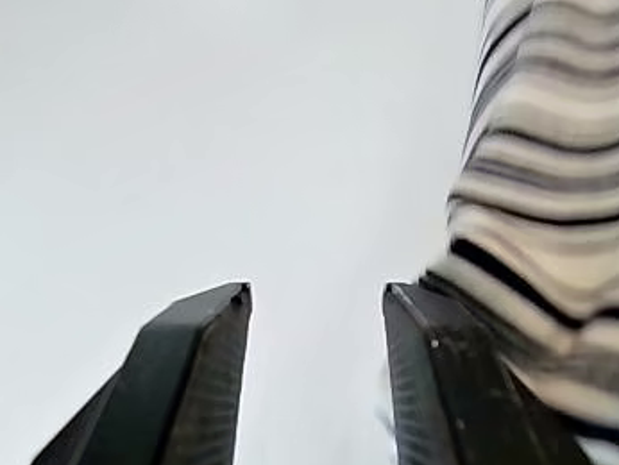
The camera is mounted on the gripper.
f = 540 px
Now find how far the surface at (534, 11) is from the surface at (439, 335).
approx. 0.139 m
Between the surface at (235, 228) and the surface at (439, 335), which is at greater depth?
the surface at (235, 228)
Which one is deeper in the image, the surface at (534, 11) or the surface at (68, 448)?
the surface at (534, 11)
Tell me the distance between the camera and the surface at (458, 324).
approx. 0.073 m
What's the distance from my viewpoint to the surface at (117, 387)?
approx. 0.066 m
